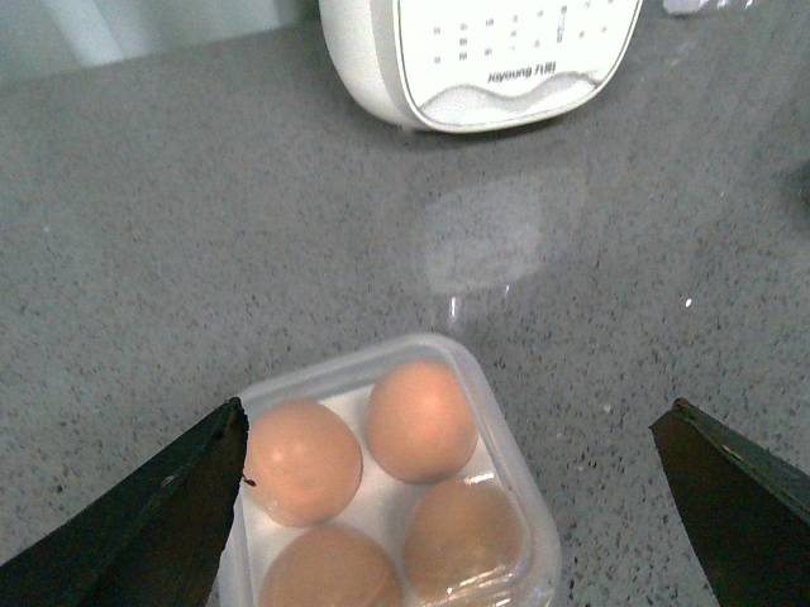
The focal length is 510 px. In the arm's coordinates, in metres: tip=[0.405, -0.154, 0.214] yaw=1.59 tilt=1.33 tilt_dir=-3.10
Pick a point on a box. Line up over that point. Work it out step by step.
Box: at (324, 378)
Going straight down, the gripper lands at: (455, 534)
Offset right in the picture ~ -0.041 m
Offset up in the picture ~ 0.050 m
Picture right, in the arm's axes = (cos(yaw), sin(yaw)) = (cos(1.59), sin(1.59)) = (-0.019, 1.000)
Picture up, in the arm's axes = (-sin(yaw), cos(yaw)) = (-1.000, -0.019)
Move = offset right * picture right + offset up * picture up = -0.041 * (-0.019, 1.000) + 0.050 * (-1.000, -0.019) = (-0.049, -0.042) m
Target = tip + move = (0.405, -0.154) + (-0.049, -0.042) = (0.356, -0.196) m
Length of the move = sqrt((-0.049)**2 + (-0.042)**2) = 0.065 m
Lined up to begin with (within 0.02 m)? 0.065 >= 0.02, so no
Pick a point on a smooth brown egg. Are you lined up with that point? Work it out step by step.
Smooth brown egg: at (333, 565)
Going straight down, the gripper lands at: (455, 534)
Offset right in the picture ~ -0.035 m
Offset up in the picture ~ -0.006 m
Picture right, in the arm's axes = (cos(yaw), sin(yaw)) = (cos(1.59), sin(1.59)) = (-0.019, 1.000)
Picture up, in the arm's axes = (-sin(yaw), cos(yaw)) = (-1.000, -0.019)
Move = offset right * picture right + offset up * picture up = -0.035 * (-0.019, 1.000) + (-0.006) * (-1.000, -0.019) = (0.007, -0.035) m
Target = tip + move = (0.405, -0.154) + (0.007, -0.035) = (0.412, -0.189) m
Length of the move = sqrt(0.007**2 + (-0.035)**2) = 0.036 m
Lined up (within 0.02 m)? 0.036 >= 0.02, so no
